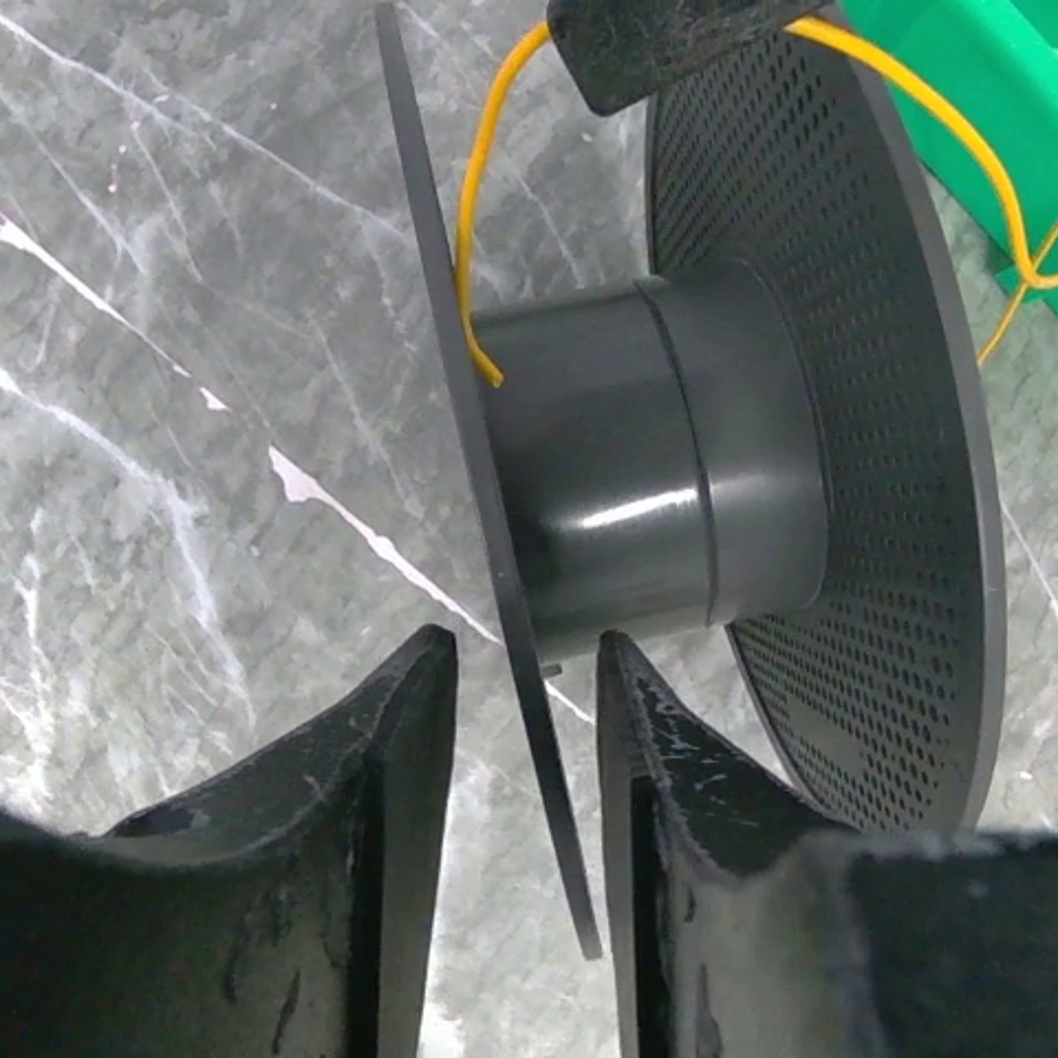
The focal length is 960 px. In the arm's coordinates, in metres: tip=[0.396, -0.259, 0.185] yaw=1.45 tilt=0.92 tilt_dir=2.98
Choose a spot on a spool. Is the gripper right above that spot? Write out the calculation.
Spool: pixel (732, 457)
Going straight down, the gripper lands at: (517, 605)
Gap right in the image ≈ 0.038 m
Gap up in the image ≈ 0.033 m
Image right, in the arm's axes = (cos(yaw), sin(yaw)) = (cos(1.45), sin(1.45)) = (0.121, 0.993)
Image up, in the arm's axes = (-sin(yaw), cos(yaw)) = (-0.993, 0.121)
Move = gap right * image right + gap up * image up = 0.038 * (0.121, 0.993) + 0.033 * (-0.993, 0.121) = (-0.028, 0.042) m
New position = tip + move = (0.396, -0.259) + (-0.028, 0.042) = (0.368, -0.217) m
Length of the move = sqrt((-0.028)^2 + 0.042^2) = 0.050 m
Lined up (within 0.02 m)? 0.050 >= 0.02, so no
